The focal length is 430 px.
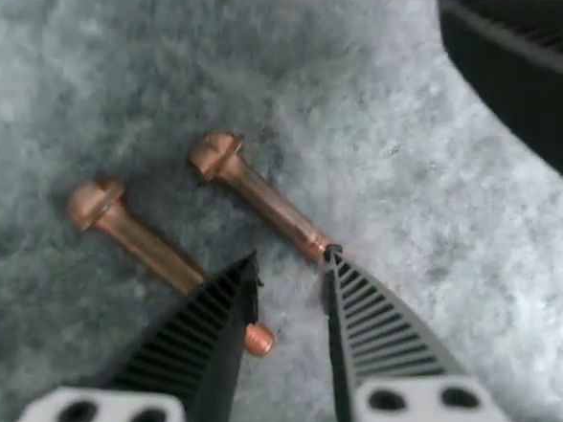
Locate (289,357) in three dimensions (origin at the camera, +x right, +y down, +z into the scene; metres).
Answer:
(0.003, 0.048, 0.142)

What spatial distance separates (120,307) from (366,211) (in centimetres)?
8.6

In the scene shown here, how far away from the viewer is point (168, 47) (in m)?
0.138

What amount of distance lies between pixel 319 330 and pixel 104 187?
8.1cm

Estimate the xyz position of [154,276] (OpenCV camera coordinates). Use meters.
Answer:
(-0.039, 0.020, 0.133)

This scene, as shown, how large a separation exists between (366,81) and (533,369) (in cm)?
12.5

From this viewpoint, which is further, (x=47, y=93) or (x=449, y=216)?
(x=449, y=216)

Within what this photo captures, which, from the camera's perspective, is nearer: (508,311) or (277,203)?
(277,203)

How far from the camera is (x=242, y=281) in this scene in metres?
0.118

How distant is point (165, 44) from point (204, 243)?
0.065 m

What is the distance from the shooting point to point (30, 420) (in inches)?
2.73

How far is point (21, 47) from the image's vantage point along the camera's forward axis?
128 millimetres

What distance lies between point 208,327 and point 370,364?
0.037 m

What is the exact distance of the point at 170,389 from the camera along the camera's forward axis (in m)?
0.082

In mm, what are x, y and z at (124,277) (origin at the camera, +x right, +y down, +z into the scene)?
(-47, 20, 131)

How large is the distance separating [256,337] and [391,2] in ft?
0.415

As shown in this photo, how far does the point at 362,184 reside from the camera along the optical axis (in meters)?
0.151

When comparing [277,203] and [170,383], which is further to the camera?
[277,203]

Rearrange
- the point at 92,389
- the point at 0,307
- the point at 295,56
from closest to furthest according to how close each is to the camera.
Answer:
1. the point at 92,389
2. the point at 0,307
3. the point at 295,56

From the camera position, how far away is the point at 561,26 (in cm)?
7.1

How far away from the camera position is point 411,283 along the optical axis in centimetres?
15.3

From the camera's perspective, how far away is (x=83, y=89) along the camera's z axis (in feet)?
0.430

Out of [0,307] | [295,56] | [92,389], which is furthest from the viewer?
[295,56]
